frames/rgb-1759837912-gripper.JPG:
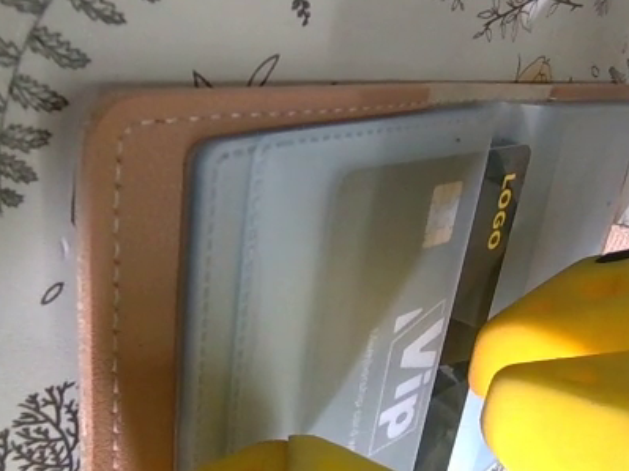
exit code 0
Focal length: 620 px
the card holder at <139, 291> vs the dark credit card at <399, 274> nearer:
card holder
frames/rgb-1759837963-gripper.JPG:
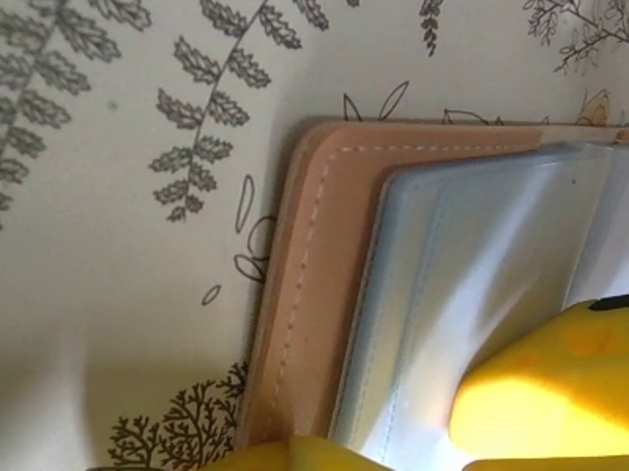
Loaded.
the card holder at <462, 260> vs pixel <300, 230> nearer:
pixel <300, 230>
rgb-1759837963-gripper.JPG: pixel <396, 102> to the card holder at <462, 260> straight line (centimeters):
3
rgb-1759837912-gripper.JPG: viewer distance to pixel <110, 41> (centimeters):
6
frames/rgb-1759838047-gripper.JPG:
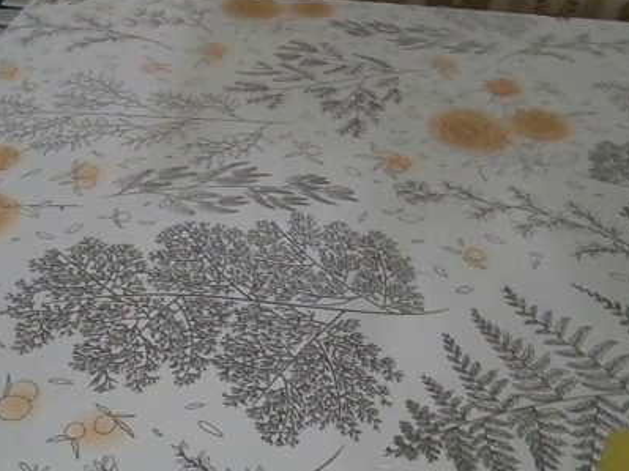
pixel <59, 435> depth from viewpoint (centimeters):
18
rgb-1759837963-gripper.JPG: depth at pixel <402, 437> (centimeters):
11
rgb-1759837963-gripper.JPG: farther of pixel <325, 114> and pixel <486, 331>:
pixel <486, 331>
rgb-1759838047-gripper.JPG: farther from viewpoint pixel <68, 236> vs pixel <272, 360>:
pixel <68, 236>
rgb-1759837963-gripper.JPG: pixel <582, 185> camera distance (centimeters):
13
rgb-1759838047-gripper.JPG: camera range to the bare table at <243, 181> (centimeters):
28
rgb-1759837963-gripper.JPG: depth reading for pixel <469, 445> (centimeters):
12
